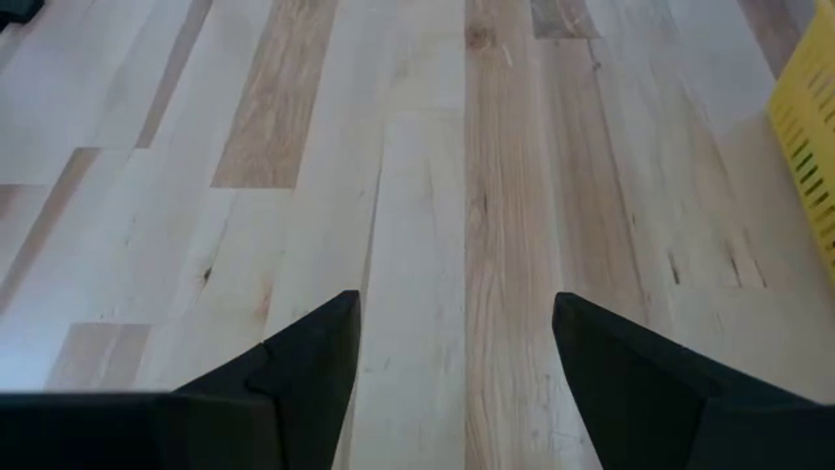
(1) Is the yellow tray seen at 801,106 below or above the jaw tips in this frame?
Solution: Above.
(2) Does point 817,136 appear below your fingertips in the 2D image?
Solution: No.
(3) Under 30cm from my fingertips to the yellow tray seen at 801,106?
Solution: Yes.
